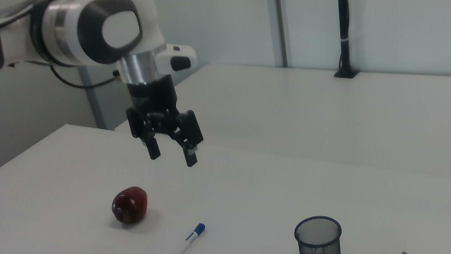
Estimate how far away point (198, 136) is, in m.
0.907
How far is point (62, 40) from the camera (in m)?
0.732
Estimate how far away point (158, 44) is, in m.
0.836
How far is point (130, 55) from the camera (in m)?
0.822
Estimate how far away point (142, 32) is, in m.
0.807
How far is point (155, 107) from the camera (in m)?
0.873
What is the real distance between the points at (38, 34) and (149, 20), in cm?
16.3
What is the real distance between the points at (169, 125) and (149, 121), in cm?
3.9
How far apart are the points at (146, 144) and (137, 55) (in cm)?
19.8
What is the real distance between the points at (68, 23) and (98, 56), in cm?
5.8
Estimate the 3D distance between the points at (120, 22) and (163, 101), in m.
0.164
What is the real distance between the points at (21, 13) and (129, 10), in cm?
16.2
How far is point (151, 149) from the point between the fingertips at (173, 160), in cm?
4.9
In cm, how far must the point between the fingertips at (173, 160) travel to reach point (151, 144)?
5.2
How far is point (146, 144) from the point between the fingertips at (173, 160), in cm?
5.9
